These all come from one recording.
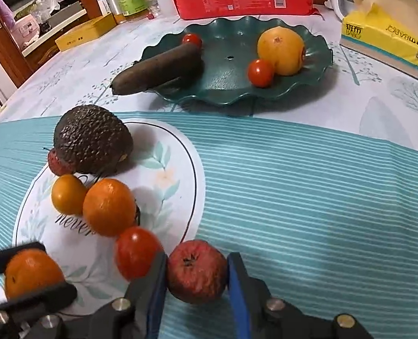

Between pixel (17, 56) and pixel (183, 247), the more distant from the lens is pixel (17, 56).
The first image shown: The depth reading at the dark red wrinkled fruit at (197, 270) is 9.9 centimetres.
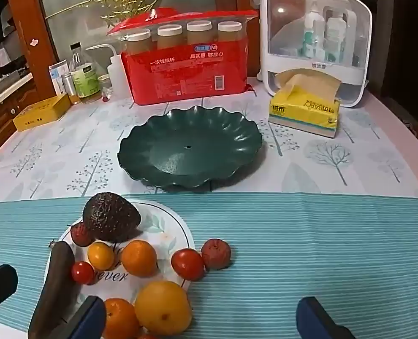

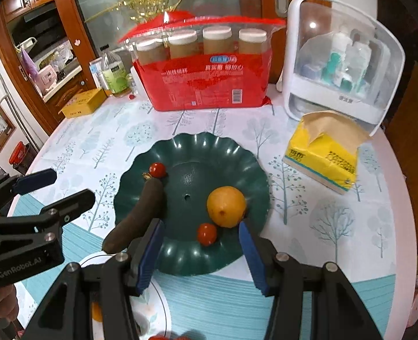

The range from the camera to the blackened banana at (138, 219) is 21.6 centimetres.
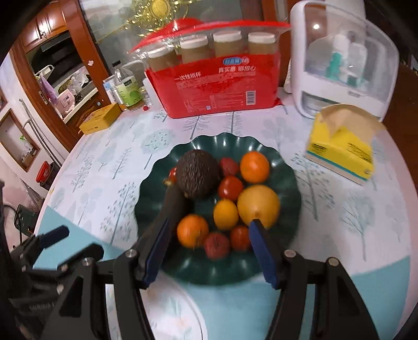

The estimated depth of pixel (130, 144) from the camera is 36.7 centimetres.
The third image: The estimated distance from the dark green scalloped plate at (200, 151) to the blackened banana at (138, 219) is 16.1 centimetres.
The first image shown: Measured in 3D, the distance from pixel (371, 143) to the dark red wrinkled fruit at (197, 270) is 17.7 centimetres.
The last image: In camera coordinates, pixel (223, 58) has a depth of 23.7 centimetres.
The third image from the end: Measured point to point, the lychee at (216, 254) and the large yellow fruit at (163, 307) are 8.2 centimetres apart.
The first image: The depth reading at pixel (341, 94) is 21.6 centimetres.
